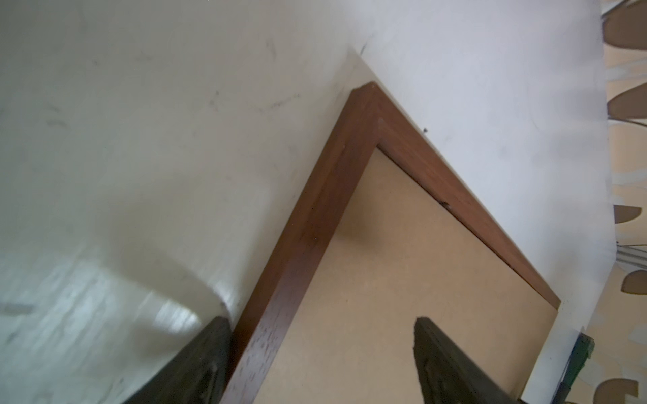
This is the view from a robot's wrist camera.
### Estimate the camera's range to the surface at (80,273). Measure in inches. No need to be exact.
3 inches

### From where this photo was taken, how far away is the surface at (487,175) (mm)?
174 millimeters

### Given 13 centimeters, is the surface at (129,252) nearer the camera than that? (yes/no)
Yes

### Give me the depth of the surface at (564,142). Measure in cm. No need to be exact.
24 centimeters

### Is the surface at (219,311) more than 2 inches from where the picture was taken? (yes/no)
Yes

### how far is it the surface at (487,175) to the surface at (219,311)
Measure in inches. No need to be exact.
8 inches

